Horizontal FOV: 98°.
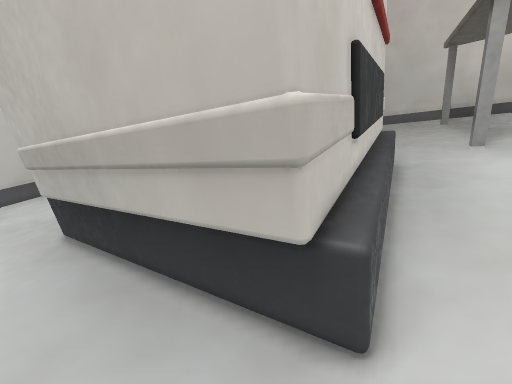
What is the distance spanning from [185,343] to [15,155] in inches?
84.10

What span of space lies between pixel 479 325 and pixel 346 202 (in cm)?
26.0

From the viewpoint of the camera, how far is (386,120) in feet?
10.57

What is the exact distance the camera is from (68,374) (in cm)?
35.0

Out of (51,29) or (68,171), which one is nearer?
(51,29)

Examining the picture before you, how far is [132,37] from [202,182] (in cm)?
21.4

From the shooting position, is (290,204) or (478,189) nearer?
(290,204)

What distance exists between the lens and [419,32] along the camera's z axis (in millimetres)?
2765

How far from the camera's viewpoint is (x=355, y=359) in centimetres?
31.3

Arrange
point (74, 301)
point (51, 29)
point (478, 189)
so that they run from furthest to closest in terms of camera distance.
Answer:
point (478, 189), point (74, 301), point (51, 29)

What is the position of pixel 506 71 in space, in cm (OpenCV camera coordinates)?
(282.5, -135.9, 250.8)

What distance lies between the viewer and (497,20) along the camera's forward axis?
3.740 feet

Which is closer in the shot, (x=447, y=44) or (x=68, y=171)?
(x=68, y=171)

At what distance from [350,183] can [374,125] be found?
1.651 ft

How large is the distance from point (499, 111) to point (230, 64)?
3.83 m

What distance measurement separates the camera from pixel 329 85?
11.92 inches

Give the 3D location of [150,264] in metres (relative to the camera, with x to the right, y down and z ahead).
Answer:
(-0.266, 0.183, 0.562)

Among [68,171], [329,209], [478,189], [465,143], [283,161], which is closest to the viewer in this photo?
[283,161]

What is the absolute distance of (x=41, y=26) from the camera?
0.41 m

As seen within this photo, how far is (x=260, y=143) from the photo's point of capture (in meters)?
0.24

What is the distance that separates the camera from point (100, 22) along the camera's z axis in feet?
1.05

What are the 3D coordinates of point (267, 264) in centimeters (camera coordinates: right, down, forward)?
(1.8, 11.2, 34.4)

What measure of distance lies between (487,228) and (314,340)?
549 mm
